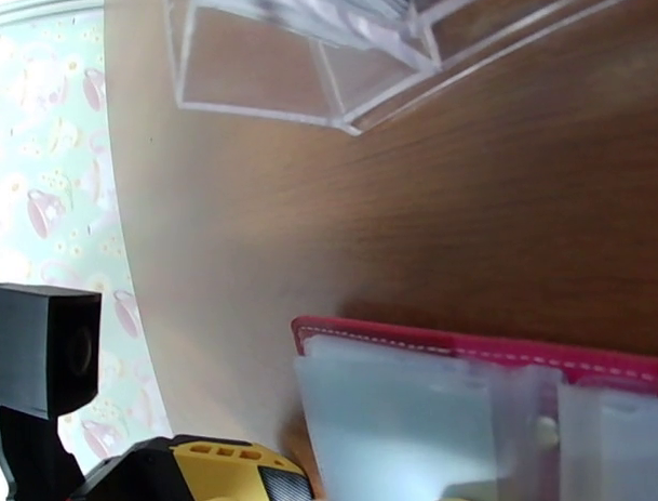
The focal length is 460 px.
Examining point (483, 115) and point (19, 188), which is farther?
point (19, 188)

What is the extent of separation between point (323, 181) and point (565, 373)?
0.258 ft

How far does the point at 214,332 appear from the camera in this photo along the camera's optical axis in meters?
0.241

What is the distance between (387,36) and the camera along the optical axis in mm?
85

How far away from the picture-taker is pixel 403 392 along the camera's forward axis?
0.096 m

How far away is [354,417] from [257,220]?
0.264 ft

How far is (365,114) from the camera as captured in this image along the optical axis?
0.101 meters

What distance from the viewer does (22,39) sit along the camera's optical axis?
1.538 ft

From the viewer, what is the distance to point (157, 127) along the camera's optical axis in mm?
274

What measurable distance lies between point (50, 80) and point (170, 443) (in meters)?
0.551

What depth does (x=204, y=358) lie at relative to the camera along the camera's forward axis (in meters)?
0.276

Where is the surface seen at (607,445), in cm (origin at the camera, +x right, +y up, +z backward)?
(4.5, -3.1, -5.8)

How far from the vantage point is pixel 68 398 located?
0.401 ft

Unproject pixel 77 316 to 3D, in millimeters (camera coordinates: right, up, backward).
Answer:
(-82, -20, -130)

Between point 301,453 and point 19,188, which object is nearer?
point 301,453

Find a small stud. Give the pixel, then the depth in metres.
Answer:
(545, 427), 0.069 metres

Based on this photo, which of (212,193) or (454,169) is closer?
(454,169)

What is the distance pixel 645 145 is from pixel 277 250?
0.398 feet
